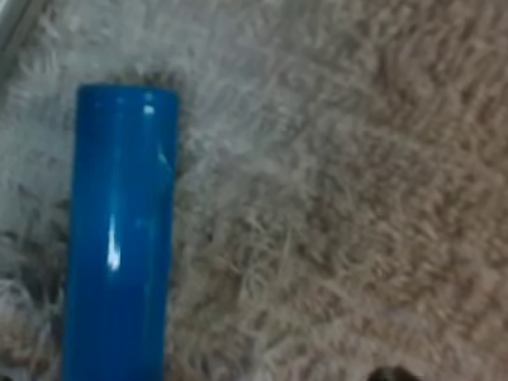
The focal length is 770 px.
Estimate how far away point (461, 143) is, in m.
0.140
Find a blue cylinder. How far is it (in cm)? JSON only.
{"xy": [119, 262], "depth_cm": 12.9}
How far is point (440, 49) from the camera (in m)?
0.138
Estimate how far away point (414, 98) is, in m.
0.139
